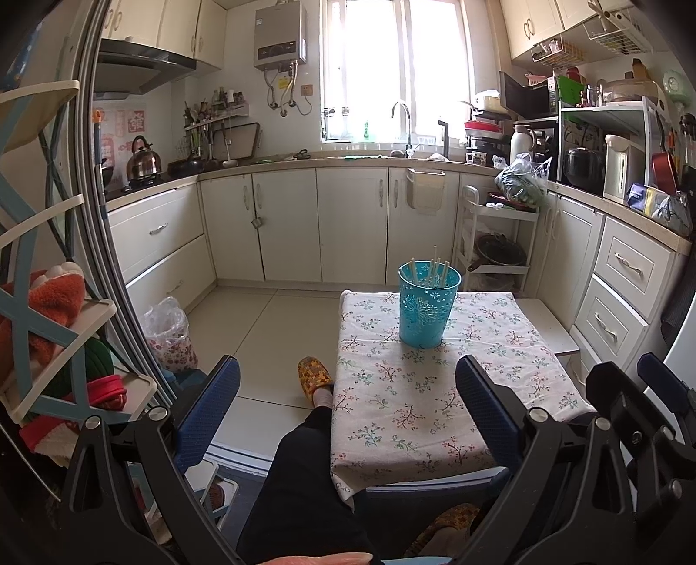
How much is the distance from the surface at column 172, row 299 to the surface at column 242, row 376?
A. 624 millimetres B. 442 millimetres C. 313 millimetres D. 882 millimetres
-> B.
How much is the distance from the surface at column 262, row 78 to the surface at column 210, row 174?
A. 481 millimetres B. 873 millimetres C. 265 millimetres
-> B.
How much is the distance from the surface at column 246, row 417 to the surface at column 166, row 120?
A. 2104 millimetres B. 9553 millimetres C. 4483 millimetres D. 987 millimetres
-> A.
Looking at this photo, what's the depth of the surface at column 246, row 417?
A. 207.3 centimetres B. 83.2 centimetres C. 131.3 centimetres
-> B.
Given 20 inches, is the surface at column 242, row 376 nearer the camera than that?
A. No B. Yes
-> A.
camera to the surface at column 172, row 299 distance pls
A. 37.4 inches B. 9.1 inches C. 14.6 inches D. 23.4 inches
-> A.
